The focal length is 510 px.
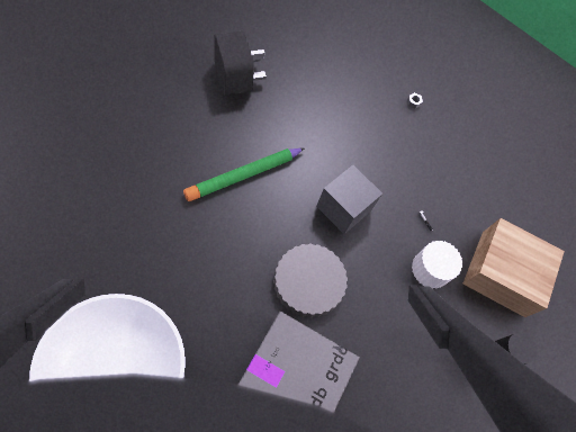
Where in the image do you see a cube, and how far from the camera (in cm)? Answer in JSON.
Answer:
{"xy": [348, 199], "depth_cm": 42.1}

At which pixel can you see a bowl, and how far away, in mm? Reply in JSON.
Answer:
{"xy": [110, 341], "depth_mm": 382}

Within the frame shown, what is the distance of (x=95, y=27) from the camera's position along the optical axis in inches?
19.84

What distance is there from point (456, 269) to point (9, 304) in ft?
1.161

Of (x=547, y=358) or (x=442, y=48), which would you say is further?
(x=442, y=48)

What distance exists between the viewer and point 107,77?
482 mm

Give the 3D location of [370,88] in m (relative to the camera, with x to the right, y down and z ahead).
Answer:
(0.084, -0.130, 0.517)

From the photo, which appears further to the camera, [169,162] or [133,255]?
[169,162]

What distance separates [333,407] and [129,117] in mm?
308

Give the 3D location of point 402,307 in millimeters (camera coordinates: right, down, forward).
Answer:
(96, 77, 426)

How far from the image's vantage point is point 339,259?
0.423 metres

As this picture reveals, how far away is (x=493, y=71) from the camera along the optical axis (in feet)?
1.798

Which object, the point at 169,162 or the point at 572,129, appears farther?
the point at 572,129

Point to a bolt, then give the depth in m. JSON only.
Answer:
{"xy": [425, 221], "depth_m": 0.459}

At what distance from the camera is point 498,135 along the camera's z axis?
51.3 centimetres

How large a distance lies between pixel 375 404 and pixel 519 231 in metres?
0.191

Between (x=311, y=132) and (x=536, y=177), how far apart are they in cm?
22.6

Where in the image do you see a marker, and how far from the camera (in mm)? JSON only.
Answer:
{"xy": [240, 173], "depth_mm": 446}

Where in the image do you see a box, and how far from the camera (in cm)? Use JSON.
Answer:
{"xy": [300, 365], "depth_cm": 37.0}

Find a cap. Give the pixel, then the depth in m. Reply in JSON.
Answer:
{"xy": [309, 280], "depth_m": 0.412}

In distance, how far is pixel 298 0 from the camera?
0.554m

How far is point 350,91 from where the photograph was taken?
1.680 feet

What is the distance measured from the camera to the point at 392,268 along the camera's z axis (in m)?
0.439
